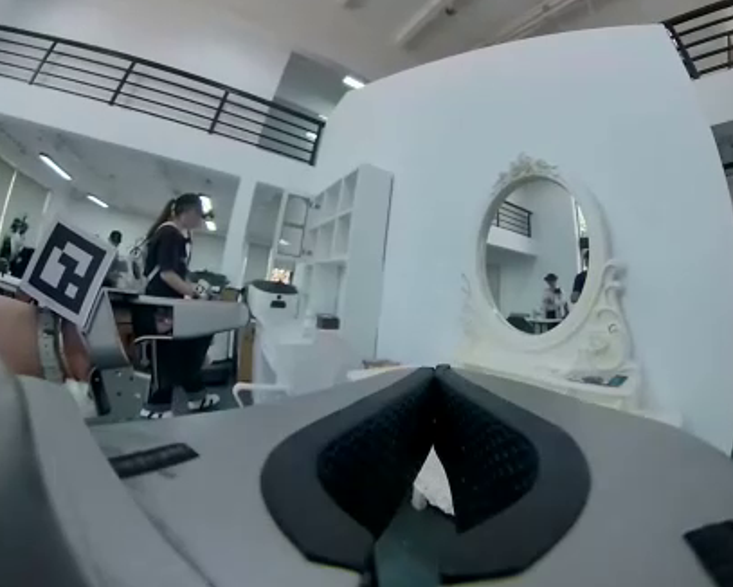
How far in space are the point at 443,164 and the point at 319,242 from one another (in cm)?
124.0

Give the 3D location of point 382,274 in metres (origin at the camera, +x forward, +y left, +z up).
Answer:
(1.742, -0.100, 0.118)

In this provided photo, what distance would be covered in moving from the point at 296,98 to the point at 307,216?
3147 millimetres

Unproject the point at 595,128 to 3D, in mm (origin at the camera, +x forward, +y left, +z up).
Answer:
(593, -765, 539)

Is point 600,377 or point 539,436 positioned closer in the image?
point 539,436

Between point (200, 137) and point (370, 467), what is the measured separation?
440.5 centimetres

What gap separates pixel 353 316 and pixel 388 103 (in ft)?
5.93

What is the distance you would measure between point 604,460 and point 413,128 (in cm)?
195.1

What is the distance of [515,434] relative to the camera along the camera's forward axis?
64 millimetres

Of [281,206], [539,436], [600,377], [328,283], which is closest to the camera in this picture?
[539,436]

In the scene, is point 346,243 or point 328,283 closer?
point 346,243

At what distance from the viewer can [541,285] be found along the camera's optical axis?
81.7 centimetres

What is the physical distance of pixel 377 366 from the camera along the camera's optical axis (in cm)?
158.7

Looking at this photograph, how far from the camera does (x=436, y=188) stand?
134.2cm

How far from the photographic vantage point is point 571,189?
65.0 centimetres

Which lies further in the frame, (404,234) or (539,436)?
(404,234)

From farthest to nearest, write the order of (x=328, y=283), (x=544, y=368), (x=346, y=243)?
(x=328, y=283) > (x=346, y=243) > (x=544, y=368)

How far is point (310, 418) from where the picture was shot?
0.267ft

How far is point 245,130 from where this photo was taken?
3.39m

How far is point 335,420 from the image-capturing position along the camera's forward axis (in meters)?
0.08

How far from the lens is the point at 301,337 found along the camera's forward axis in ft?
5.38

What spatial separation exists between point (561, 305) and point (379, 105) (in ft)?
7.76

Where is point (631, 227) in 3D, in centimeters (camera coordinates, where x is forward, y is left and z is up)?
(53.5, -75.8, 15.4)
